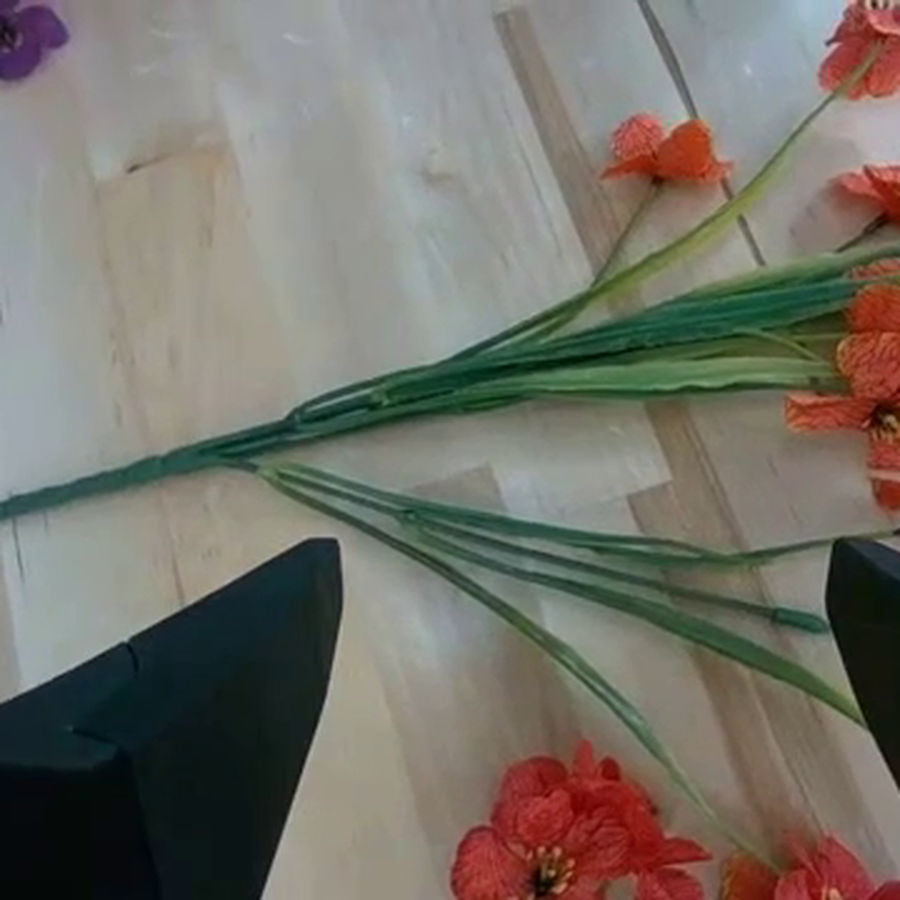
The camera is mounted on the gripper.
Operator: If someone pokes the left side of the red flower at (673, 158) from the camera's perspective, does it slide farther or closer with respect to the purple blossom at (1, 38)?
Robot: farther
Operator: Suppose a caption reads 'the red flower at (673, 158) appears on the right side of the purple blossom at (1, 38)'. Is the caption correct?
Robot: yes
